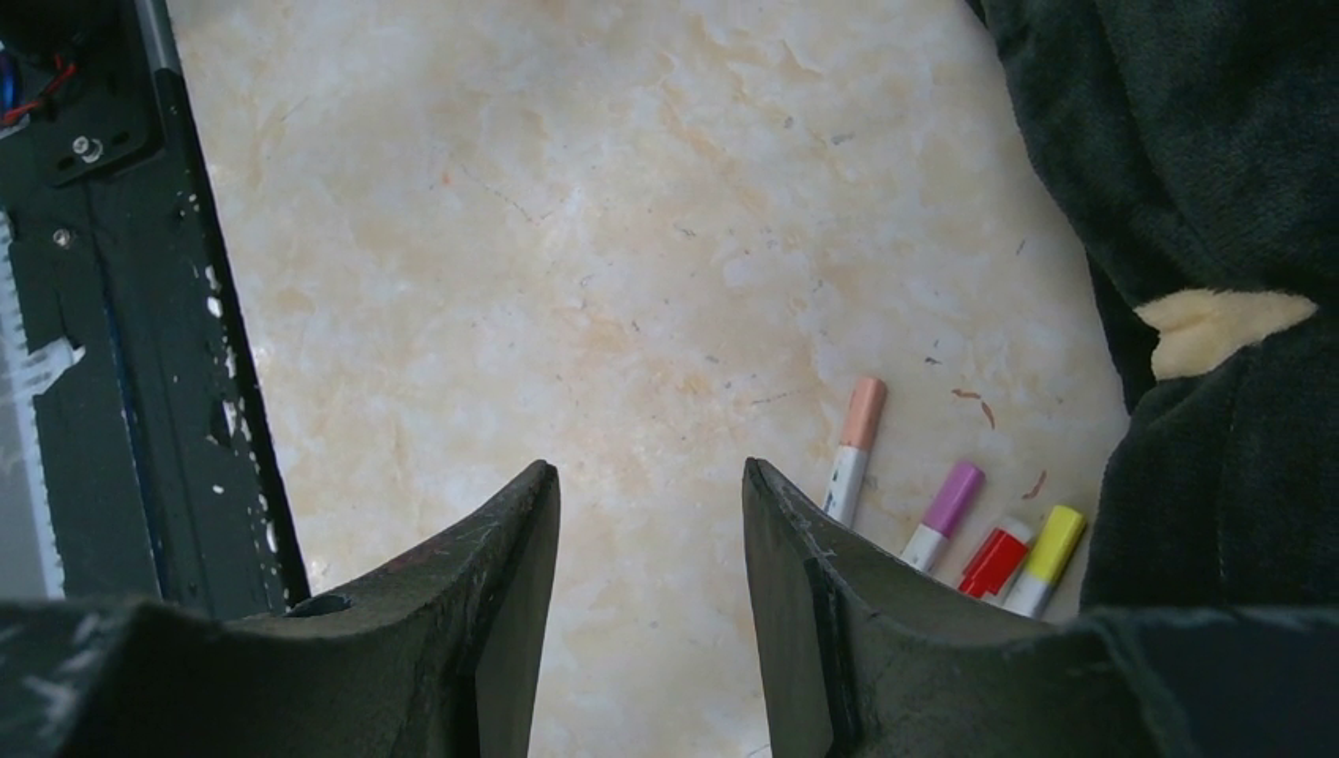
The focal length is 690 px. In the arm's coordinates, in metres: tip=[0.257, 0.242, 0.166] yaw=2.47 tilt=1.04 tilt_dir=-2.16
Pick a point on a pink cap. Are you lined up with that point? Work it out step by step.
Pink cap: pixel (963, 480)
Going straight down, the gripper lands at: (708, 488)
Offset right in the image ≈ 0.103 m
Offset up in the image ≈ 0.002 m
Image right, in the arm's axes = (cos(yaw), sin(yaw)) = (cos(2.47), sin(2.47)) = (-0.783, 0.622)
Image up, in the arm's axes = (-sin(yaw), cos(yaw)) = (-0.622, -0.783)
Move = offset right × image right + offset up × image up = 0.103 × (-0.783, 0.622) + 0.002 × (-0.622, -0.783) = (-0.082, 0.062) m
Target = tip + move = (0.257, 0.242) + (-0.082, 0.062) = (0.175, 0.304) m
Distance to move = √((-0.082)² + 0.062²) = 0.103 m
Lined up (within 0.02 m)? 0.103 ≥ 0.02, so no
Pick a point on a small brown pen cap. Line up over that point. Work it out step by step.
Small brown pen cap: pixel (872, 390)
Going straight down, the gripper lands at: (708, 488)
Offset right in the image ≈ 0.070 m
Offset up in the image ≈ 0.039 m
Image right, in the arm's axes = (cos(yaw), sin(yaw)) = (cos(2.47), sin(2.47)) = (-0.783, 0.622)
Image up, in the arm's axes = (-sin(yaw), cos(yaw)) = (-0.622, -0.783)
Move = offset right × image right + offset up × image up = 0.070 × (-0.783, 0.622) + 0.039 × (-0.622, -0.783) = (-0.079, 0.013) m
Target = tip + move = (0.257, 0.242) + (-0.079, 0.013) = (0.178, 0.255) m
Distance to move = √((-0.079)² + 0.013²) = 0.080 m
Lined up before the move (within 0.02 m)? 0.080 ≥ 0.02, so no
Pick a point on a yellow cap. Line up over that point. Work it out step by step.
Yellow cap: pixel (1061, 529)
Going straight down, the gripper lands at: (708, 488)
Offset right in the image ≈ 0.139 m
Offset up in the image ≈ -0.017 m
Image right, in the arm's axes = (cos(yaw), sin(yaw)) = (cos(2.47), sin(2.47)) = (-0.783, 0.622)
Image up, in the arm's axes = (-sin(yaw), cos(yaw)) = (-0.622, -0.783)
Move = offset right × image right + offset up × image up = 0.139 × (-0.783, 0.622) + (-0.017) × (-0.622, -0.783) = (-0.098, 0.100) m
Target = tip + move = (0.257, 0.242) + (-0.098, 0.100) = (0.159, 0.342) m
Distance to move = √((-0.098)² + 0.100²) = 0.140 m
Lined up before the move (within 0.02 m)? 0.140 ≥ 0.02, so no
